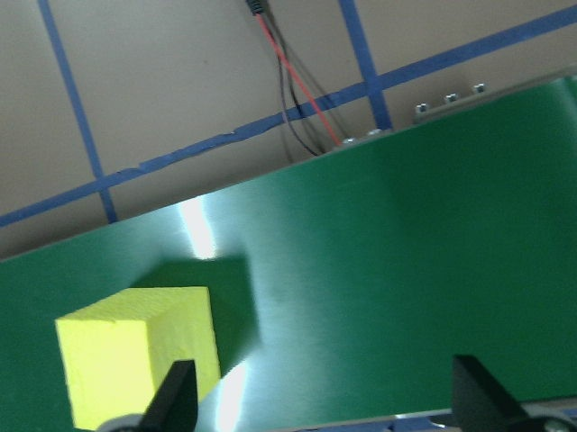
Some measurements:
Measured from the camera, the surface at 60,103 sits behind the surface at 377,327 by 12.2 cm.
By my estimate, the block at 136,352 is 21.1 cm from the camera.
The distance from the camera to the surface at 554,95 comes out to 19.2 cm.
